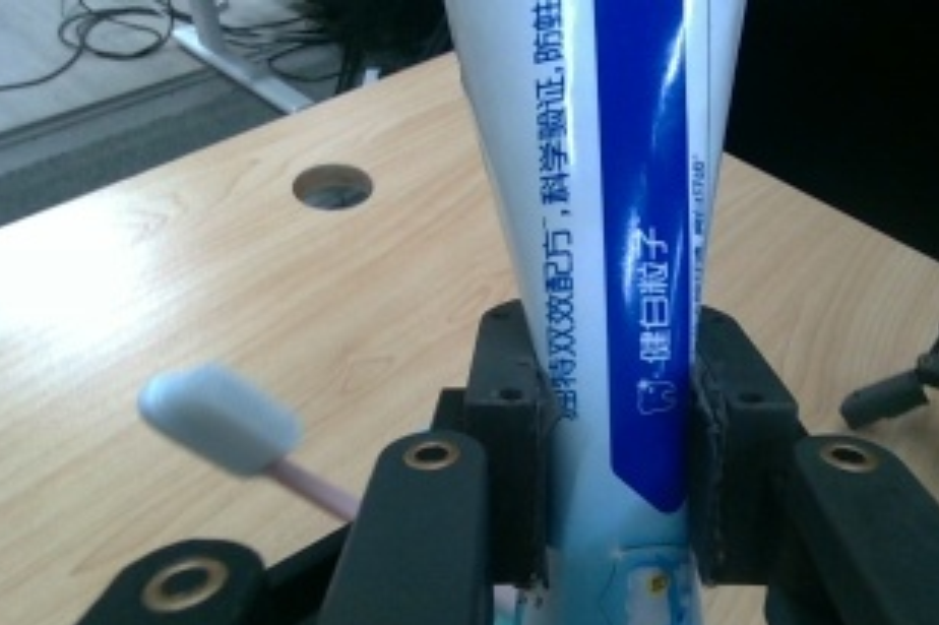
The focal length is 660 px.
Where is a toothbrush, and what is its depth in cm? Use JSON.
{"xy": [227, 422], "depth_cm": 12.5}
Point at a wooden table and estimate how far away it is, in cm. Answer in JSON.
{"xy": [111, 306], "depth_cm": 33.3}
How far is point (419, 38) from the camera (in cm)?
165.5
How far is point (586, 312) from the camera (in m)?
0.086
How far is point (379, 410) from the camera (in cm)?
31.6
